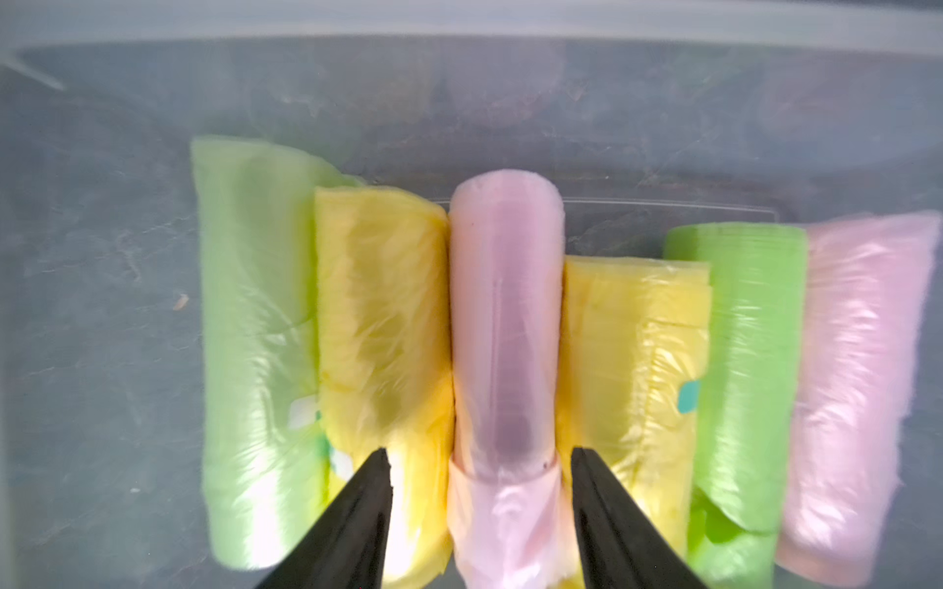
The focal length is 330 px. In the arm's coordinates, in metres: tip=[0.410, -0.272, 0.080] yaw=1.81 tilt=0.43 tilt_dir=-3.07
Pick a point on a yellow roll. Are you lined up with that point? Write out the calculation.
Yellow roll: pixel (388, 401)
Where the gripper would land: (472, 441)
Error right in the image ≈ -0.027 m
Error up in the image ≈ 0.014 m
Image right, in the arm's axes = (cos(yaw), sin(yaw)) = (cos(1.81), sin(1.81)) = (-0.237, 0.972)
Image up, in the arm's axes = (-sin(yaw), cos(yaw)) = (-0.972, -0.237)
Move = error right · image right + error up · image up = -0.027 · (-0.237, 0.972) + 0.014 · (-0.972, -0.237) = (-0.007, -0.030) m
Goal = tip + move = (0.410, -0.272) + (-0.007, -0.030) = (0.403, -0.302) m
Length of the move = √((-0.007)² + (-0.030)²) = 0.031 m
Lined up (within 0.02 m)? 0.031 ≥ 0.02, so no
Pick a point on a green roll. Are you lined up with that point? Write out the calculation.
Green roll: pixel (758, 254)
Where the gripper would land: (472, 441)
Error right in the image ≈ 0.101 m
Error up in the image ≈ 0.059 m
Image right, in the arm's axes = (cos(yaw), sin(yaw)) = (cos(1.81), sin(1.81)) = (-0.237, 0.972)
Image up, in the arm's axes = (-sin(yaw), cos(yaw)) = (-0.972, -0.237)
Move = error right · image right + error up · image up = 0.101 · (-0.237, 0.972) + 0.059 · (-0.972, -0.237) = (-0.081, 0.084) m
Goal = tip + move = (0.410, -0.272) + (-0.081, 0.084) = (0.329, -0.188) m
Length of the move = √((-0.081)² + 0.084²) = 0.117 m
Lined up (within 0.02 m)? 0.117 ≥ 0.02, so no
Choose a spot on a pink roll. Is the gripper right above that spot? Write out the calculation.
Pink roll: pixel (506, 504)
Where the gripper would land: (472, 441)
Error right in the image ≈ 0.011 m
Error up in the image ≈ -0.018 m
Image right, in the arm's axes = (cos(yaw), sin(yaw)) = (cos(1.81), sin(1.81)) = (-0.237, 0.972)
Image up, in the arm's axes = (-sin(yaw), cos(yaw)) = (-0.972, -0.237)
Move = error right · image right + error up · image up = 0.011 · (-0.237, 0.972) + (-0.018) · (-0.972, -0.237) = (0.015, 0.015) m
Goal = tip + move = (0.410, -0.272) + (0.015, 0.015) = (0.425, -0.257) m
Length of the move = √(0.015² + 0.015²) = 0.021 m
Lined up (within 0.02 m)? 0.021 ≥ 0.02, so no
